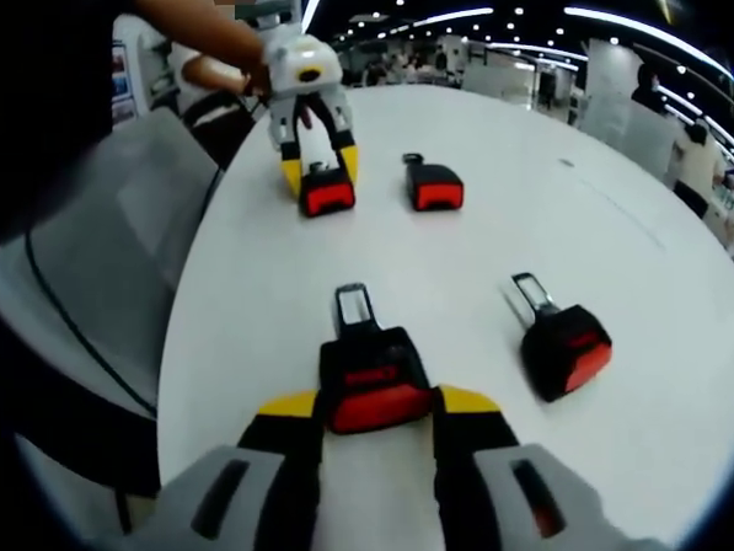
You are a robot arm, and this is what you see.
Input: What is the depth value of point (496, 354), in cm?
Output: 13.5 centimeters
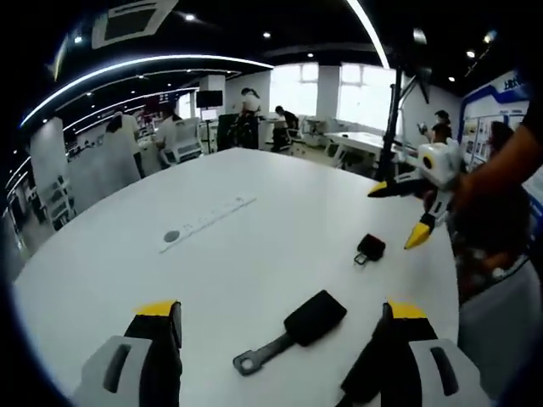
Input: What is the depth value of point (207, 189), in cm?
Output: 55.2 centimeters
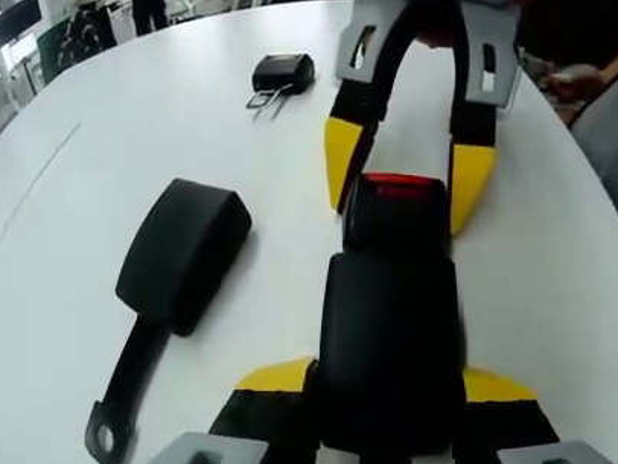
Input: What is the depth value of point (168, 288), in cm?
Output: 13.3 centimeters
